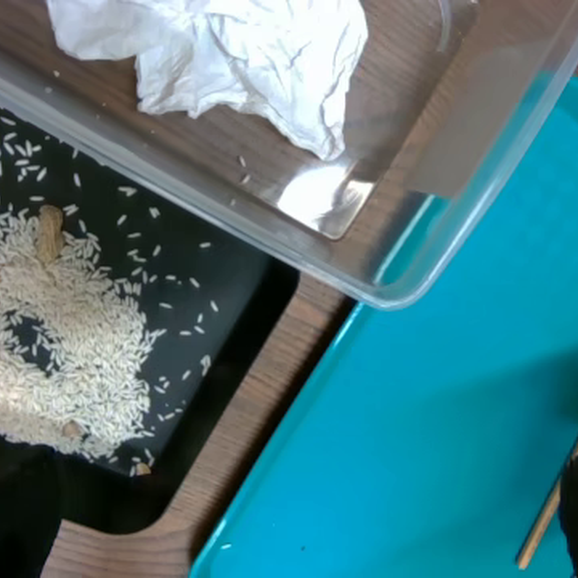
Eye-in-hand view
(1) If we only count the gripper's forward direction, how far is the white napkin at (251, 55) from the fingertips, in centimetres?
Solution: 21.6 centimetres
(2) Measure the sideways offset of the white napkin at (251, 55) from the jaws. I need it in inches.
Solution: left by 1.2 inches
